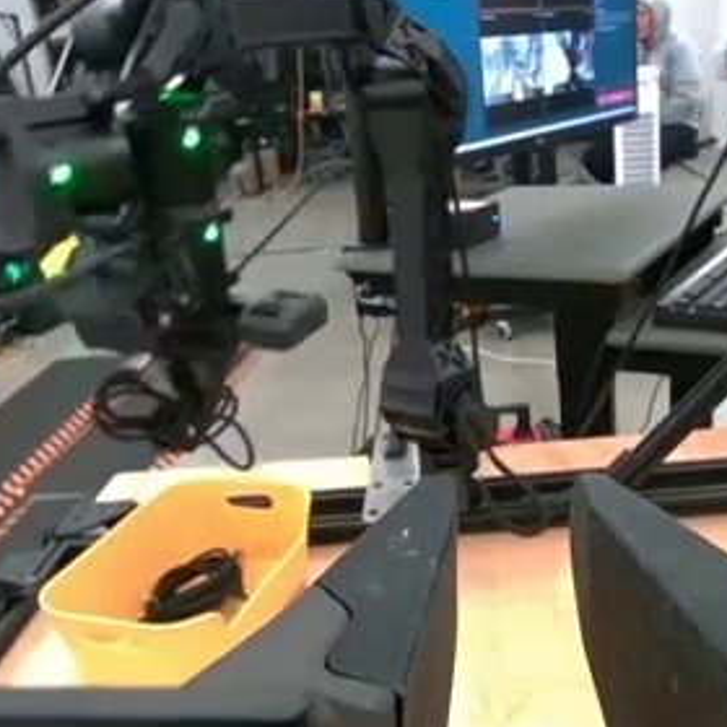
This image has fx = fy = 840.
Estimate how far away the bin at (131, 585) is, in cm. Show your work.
Physical size ≈ 21.7 cm
Opposite edges: (74, 655), (304, 491)
Size in the image = sqrt((304 - 74)^2 + (655 - 491)^2) = 282 px
Depth = focal length * physical size / size in the image = 840 * 21.7 / 282 = 64.6 cm
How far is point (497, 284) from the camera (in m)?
1.080
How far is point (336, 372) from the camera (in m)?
3.440
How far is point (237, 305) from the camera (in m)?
0.529
